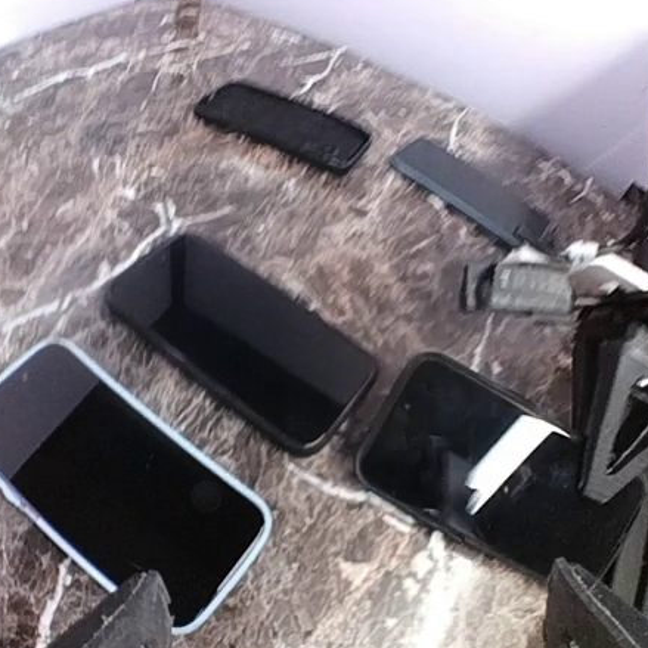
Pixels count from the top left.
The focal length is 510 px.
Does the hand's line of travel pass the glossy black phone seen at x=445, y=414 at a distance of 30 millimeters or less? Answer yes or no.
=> No.
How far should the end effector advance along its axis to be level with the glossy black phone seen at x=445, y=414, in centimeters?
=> ~14.7 centimeters.
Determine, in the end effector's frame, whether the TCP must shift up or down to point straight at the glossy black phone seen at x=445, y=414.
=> Down.
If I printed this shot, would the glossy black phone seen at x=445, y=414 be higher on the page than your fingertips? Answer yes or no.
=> Yes.
